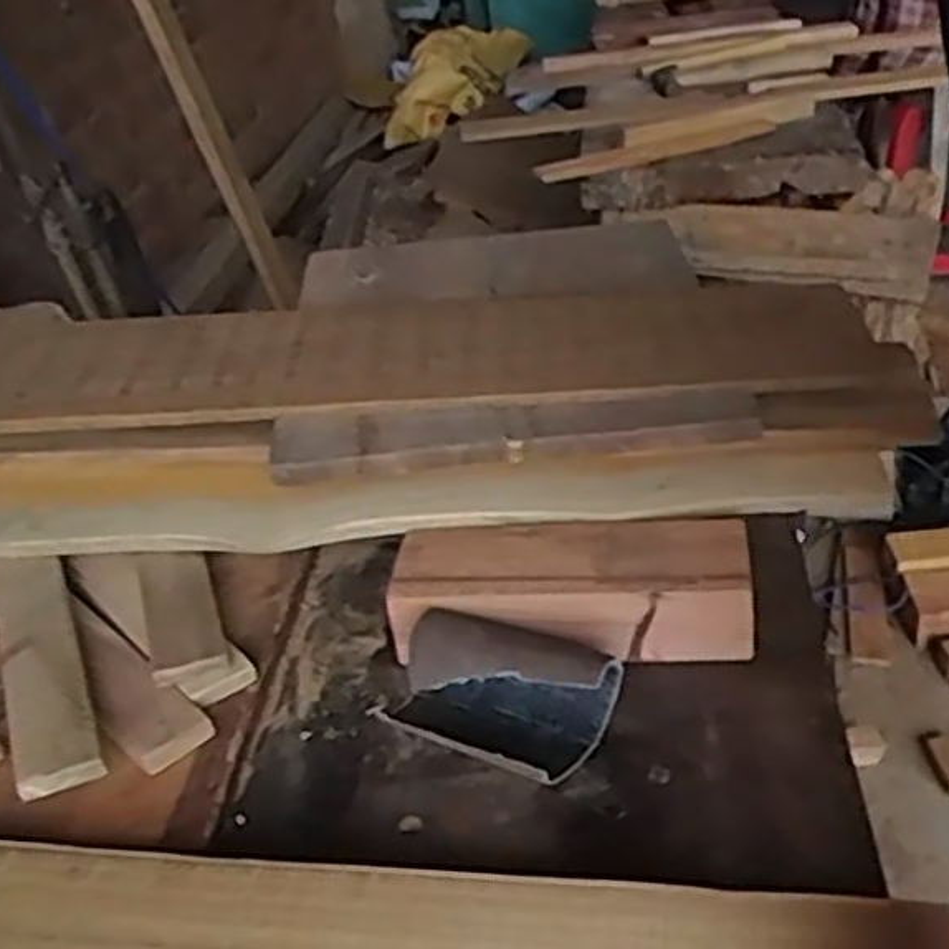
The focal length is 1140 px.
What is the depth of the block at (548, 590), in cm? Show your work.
Endpoints: (384, 601), (754, 590)
Actual size: about 18.9 cm
Size in pixels = sqrt((754 - 384)^2 + (601 - 590)^2) = 370 px
Distance from the camera = focal length * actual size / size in pixels = 1140 * 18.9 / 370 = 58.2 cm
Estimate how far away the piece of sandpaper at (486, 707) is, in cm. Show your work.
Endpoints: (411, 652), (609, 728)
Actual size: about 9.7 cm
Size in pixels = sqrt((609 - 411)^2 + (728 - 652)^2) = 212 px
Distance from the camera = focal length * actual size / size in pixels = 1140 * 9.7 / 212 = 52.2 cm
